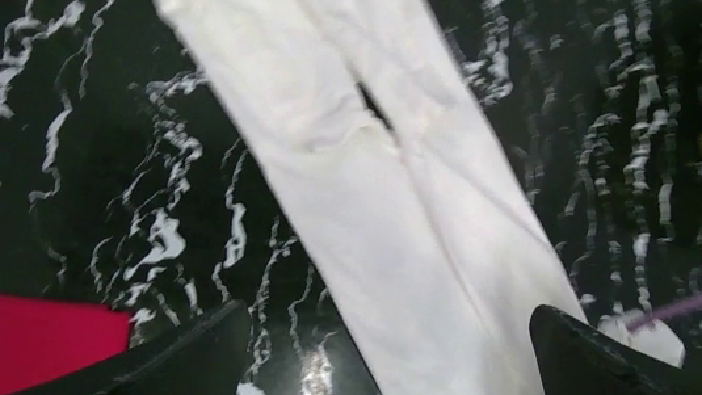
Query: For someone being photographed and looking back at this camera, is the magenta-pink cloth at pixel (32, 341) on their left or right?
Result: right
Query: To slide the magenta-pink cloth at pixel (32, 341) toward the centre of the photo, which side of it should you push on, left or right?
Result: left
